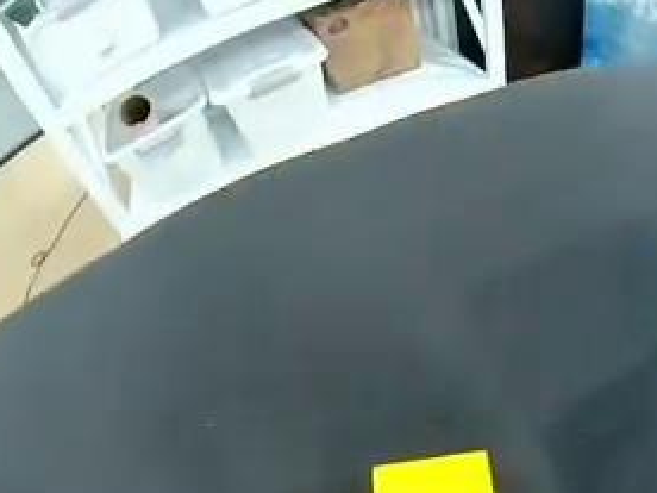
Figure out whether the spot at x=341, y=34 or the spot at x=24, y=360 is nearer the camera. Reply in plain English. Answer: The spot at x=24, y=360 sits closer.
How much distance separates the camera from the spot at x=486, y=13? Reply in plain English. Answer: About 119.7 centimetres.
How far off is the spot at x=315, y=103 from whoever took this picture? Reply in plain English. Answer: Around 127.6 centimetres.
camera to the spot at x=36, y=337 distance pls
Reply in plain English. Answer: Its depth is about 24.8 centimetres.
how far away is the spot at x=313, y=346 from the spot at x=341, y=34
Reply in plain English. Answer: roughly 128.0 centimetres
